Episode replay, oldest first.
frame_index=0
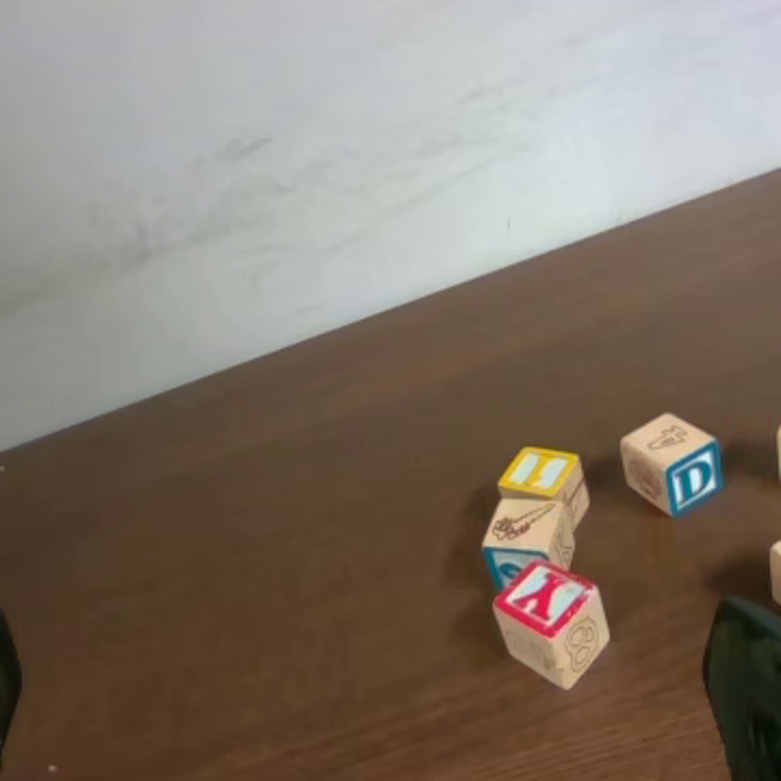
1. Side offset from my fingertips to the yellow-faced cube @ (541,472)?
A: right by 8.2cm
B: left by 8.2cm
A: right by 8.2cm
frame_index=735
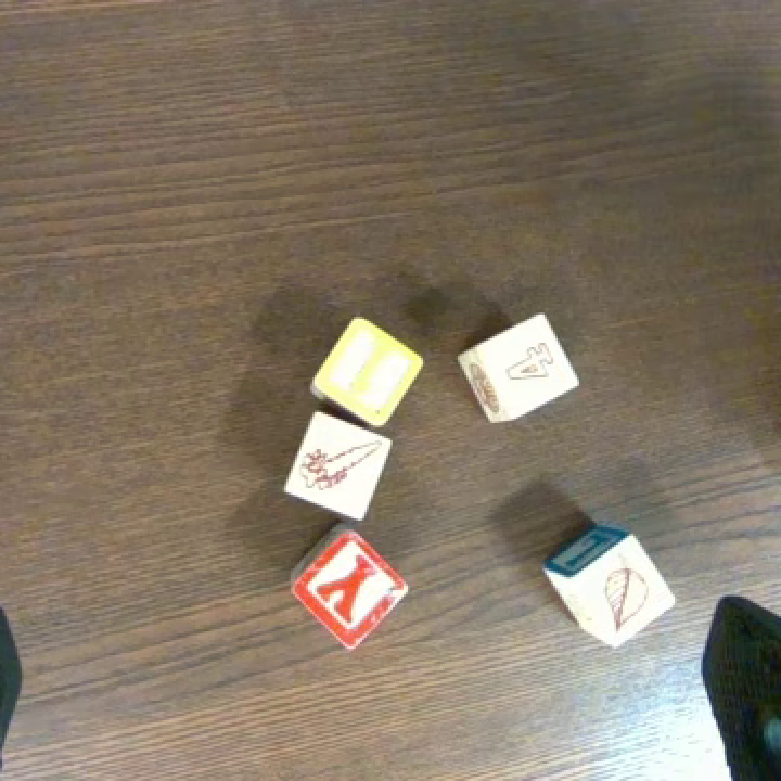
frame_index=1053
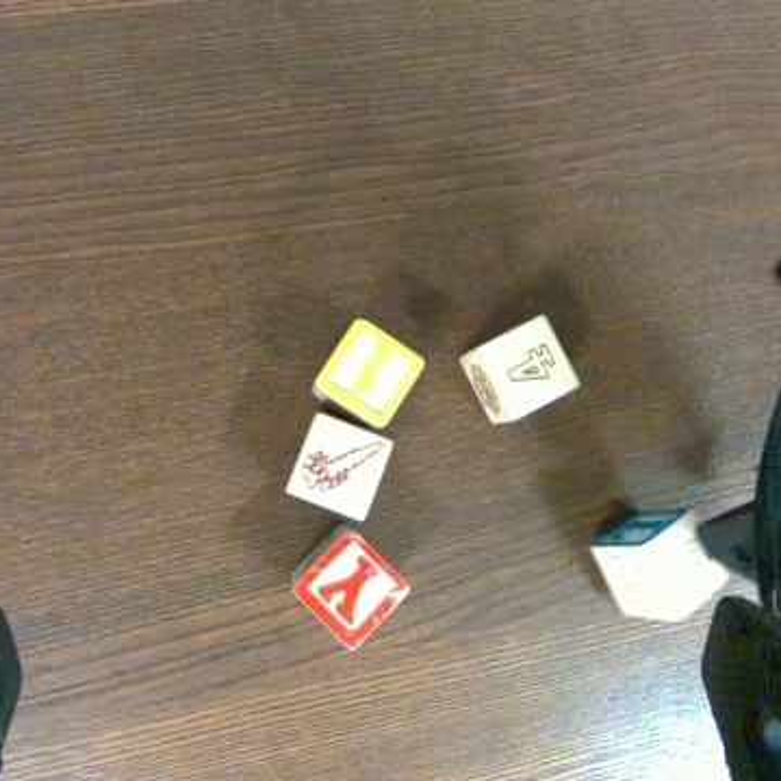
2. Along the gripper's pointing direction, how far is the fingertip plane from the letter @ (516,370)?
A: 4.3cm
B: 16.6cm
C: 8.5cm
B: 16.6cm
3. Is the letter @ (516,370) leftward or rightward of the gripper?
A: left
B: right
B: right
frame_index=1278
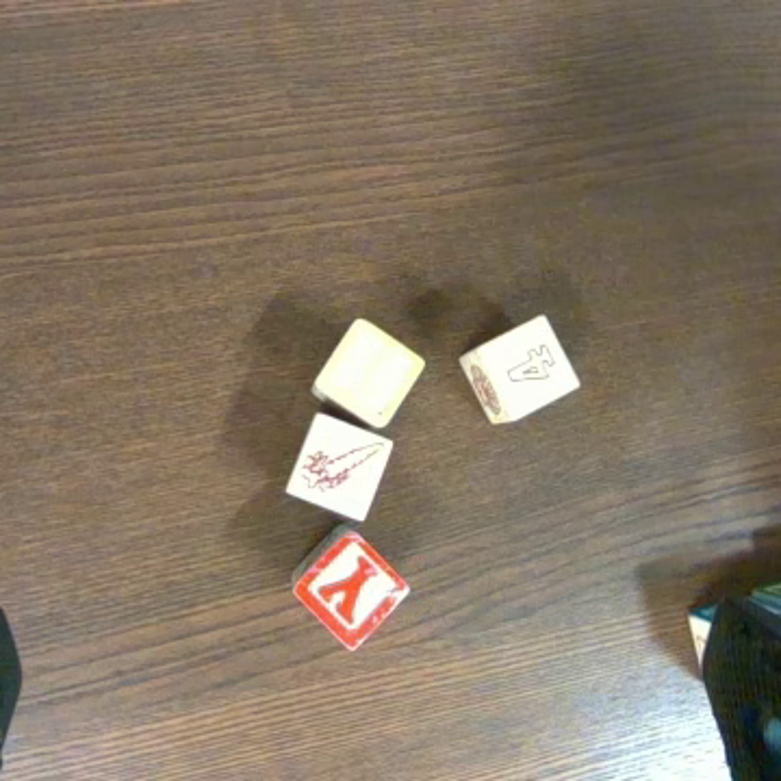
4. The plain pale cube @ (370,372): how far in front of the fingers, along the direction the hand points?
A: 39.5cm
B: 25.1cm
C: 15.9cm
C: 15.9cm
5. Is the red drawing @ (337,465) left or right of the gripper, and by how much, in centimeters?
Left by 1.0cm
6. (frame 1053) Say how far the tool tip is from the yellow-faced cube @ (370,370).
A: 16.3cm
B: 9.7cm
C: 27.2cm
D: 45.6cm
A: 16.3cm
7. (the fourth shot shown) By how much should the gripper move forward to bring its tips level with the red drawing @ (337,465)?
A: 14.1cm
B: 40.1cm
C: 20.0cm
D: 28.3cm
A: 14.1cm
